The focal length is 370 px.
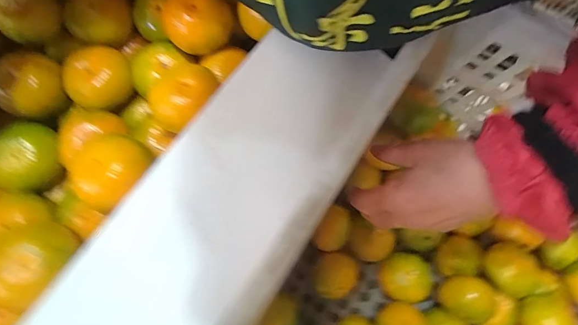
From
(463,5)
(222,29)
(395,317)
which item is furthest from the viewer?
(395,317)

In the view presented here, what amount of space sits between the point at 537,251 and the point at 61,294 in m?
0.55

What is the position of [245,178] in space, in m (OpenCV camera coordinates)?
(-0.034, 0.011, 0.289)

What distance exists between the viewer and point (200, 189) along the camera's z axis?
0.968ft

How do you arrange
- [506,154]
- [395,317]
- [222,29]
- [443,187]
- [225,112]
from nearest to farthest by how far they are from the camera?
[506,154]
[443,187]
[225,112]
[222,29]
[395,317]

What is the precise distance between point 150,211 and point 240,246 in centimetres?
7.9

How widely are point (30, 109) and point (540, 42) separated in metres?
0.46

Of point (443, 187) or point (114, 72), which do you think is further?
point (114, 72)

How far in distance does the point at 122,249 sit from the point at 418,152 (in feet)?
0.80

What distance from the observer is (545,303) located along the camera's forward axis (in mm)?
450

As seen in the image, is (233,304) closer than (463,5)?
No

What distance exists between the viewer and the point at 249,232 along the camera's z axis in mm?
277

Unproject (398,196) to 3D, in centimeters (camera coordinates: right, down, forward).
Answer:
(9.0, 2.7, 30.1)

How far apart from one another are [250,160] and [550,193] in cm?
20.5

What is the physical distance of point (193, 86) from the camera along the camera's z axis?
0.33 meters

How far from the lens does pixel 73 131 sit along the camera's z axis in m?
0.36

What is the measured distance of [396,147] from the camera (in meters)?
0.31

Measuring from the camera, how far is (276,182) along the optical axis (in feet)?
0.93

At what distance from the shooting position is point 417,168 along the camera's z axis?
28.9 centimetres

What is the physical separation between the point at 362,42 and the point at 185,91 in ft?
0.54

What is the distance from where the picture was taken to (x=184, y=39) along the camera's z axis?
0.35 metres

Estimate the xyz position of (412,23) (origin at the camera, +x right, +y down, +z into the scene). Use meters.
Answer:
(0.081, -0.092, 0.234)

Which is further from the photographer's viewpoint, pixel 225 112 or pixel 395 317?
pixel 395 317
